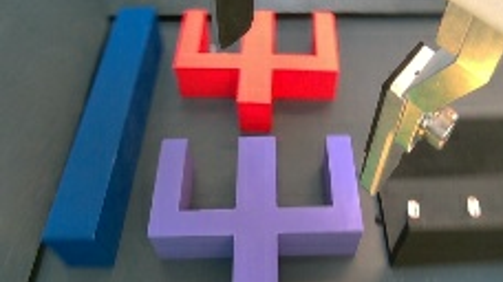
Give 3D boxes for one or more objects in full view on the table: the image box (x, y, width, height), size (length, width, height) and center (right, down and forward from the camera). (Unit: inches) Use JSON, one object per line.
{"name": "blue rectangular block", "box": [44, 9, 117, 258], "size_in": [7.7, 1.7, 1.5], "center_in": [-4.7, -0.3, 12.5]}

